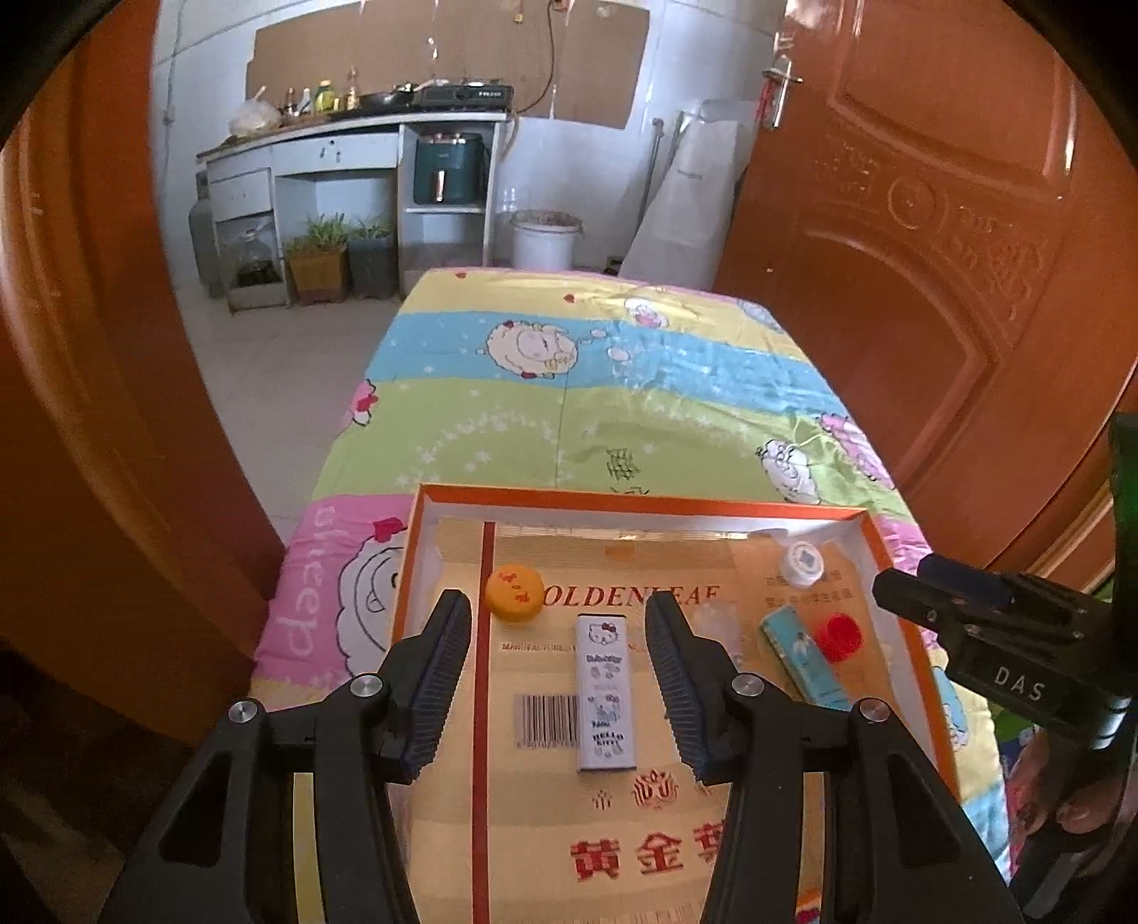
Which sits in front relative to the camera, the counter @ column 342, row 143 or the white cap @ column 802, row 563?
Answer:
The white cap
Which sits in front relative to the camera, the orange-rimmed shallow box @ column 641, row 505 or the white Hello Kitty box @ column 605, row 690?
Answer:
The white Hello Kitty box
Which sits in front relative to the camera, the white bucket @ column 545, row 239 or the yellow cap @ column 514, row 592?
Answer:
The yellow cap
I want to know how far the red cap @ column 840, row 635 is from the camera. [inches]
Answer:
~8.5 inches
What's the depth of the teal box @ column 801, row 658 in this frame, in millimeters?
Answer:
~203 millimeters
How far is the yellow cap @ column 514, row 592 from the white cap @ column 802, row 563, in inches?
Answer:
~7.1 inches
